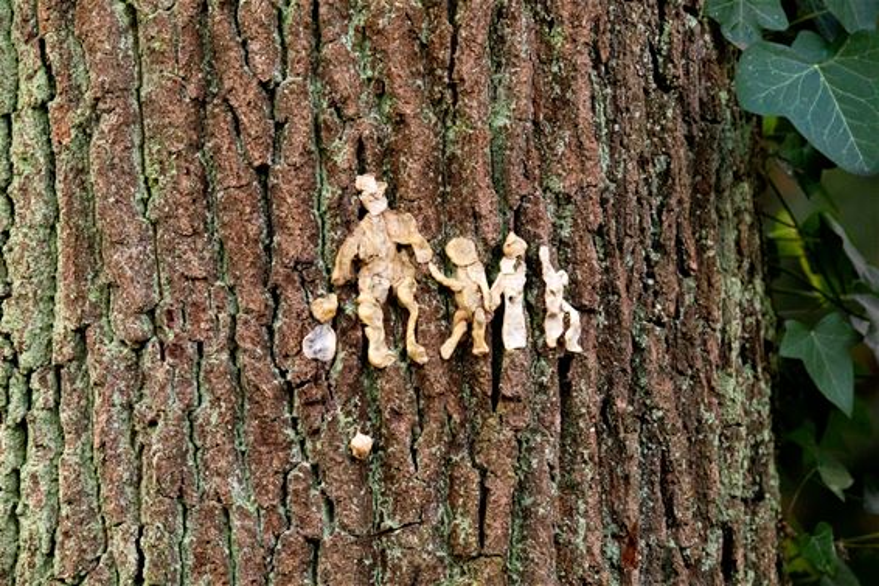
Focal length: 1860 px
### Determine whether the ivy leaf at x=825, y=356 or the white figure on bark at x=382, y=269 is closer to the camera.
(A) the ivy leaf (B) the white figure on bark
(B) the white figure on bark

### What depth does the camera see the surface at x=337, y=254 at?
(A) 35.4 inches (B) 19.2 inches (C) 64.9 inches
(A) 35.4 inches

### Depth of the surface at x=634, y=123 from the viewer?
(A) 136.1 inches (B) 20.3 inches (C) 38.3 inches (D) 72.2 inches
(C) 38.3 inches

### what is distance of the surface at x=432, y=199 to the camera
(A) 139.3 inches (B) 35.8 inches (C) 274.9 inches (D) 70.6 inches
(B) 35.8 inches

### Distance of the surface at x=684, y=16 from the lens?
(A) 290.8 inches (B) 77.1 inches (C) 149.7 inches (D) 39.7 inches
(D) 39.7 inches

